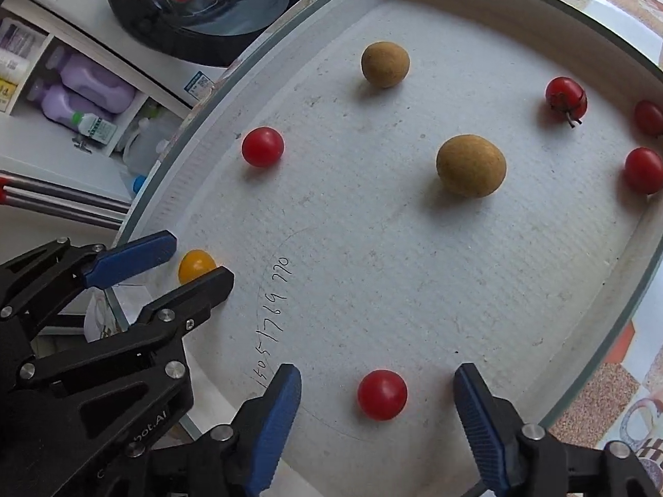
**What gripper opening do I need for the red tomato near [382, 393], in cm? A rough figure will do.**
2 centimetres

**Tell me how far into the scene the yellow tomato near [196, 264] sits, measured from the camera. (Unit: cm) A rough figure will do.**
14 centimetres

